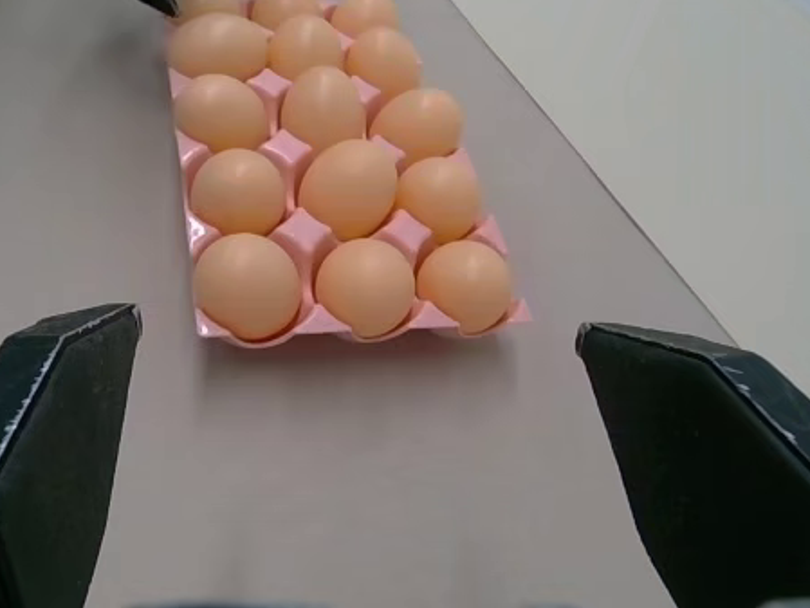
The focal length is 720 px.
width (the egg at pixel (x=365, y=282)) (mm)	39
the egg at pixel (x=365, y=282) depth estimate (mm)	271
